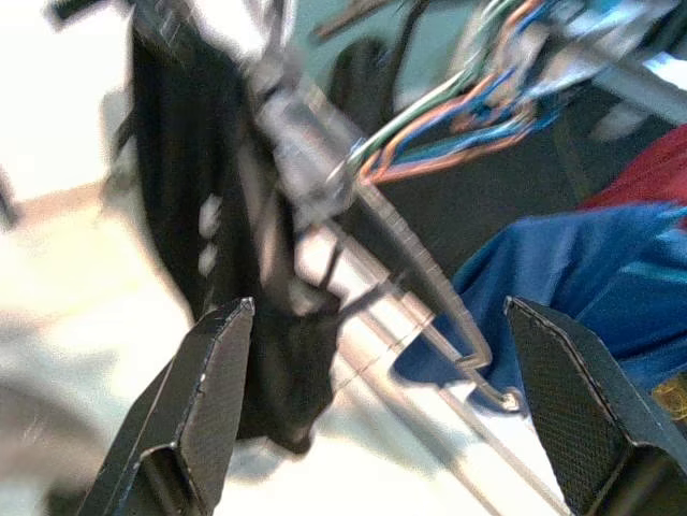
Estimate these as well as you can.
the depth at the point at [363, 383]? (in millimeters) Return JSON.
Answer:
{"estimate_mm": 1038}
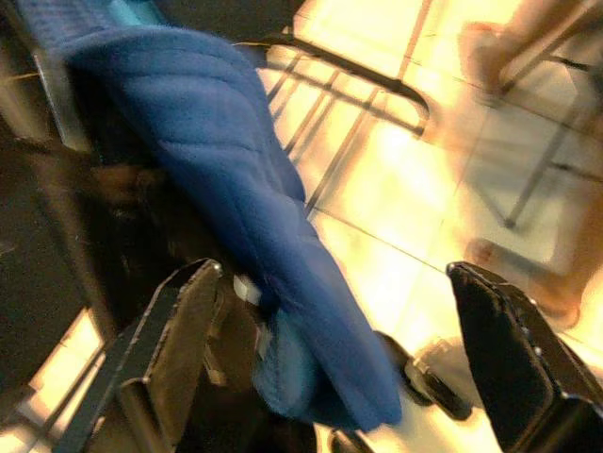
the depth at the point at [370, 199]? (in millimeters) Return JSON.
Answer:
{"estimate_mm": 927}
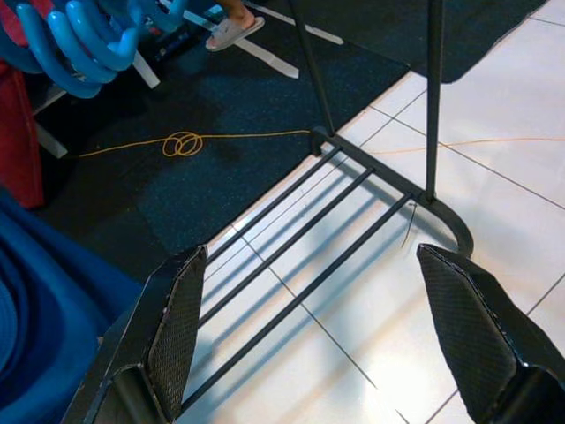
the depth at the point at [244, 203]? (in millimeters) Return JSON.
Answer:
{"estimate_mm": 1006}
